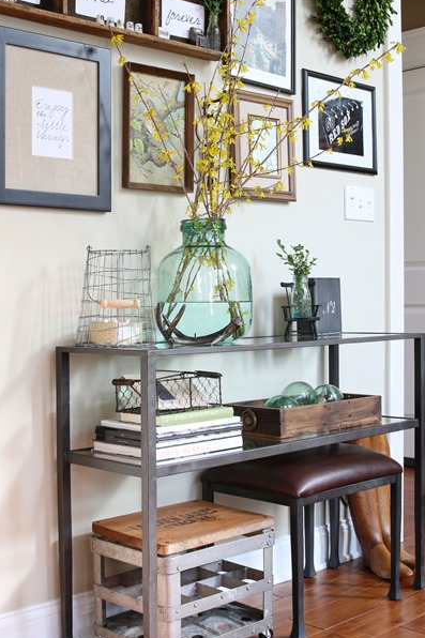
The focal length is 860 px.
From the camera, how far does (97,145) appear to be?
2.20 m

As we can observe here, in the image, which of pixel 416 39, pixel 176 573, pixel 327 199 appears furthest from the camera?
pixel 416 39

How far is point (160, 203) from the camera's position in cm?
237

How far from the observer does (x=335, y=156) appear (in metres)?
2.88

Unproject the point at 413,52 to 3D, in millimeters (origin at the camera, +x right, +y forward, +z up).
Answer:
(1028, 4330, 1358)

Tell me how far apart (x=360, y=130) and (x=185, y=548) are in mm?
1649

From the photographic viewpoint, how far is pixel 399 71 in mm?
3101

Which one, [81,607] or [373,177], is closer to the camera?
[81,607]

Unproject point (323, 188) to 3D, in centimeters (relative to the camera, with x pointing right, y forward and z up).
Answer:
(37, 286, 44)

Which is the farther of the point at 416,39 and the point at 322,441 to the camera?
the point at 416,39

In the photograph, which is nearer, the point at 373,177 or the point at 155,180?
the point at 155,180

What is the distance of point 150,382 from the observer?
1.83 meters

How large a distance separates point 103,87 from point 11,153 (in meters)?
0.33

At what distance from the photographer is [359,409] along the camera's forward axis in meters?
2.50

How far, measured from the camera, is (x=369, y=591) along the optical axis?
258cm

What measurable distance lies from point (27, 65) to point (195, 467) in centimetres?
104

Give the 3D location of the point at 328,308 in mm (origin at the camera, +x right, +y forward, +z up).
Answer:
(358, 2654, 32)

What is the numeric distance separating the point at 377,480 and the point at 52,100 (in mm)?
1374

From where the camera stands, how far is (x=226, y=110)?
2.52 metres

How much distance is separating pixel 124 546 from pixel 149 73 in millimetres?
1236

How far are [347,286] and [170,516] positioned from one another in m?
1.12

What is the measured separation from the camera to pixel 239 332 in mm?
2250

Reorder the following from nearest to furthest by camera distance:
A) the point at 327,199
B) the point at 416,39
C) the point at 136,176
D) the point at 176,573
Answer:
the point at 176,573 → the point at 136,176 → the point at 327,199 → the point at 416,39
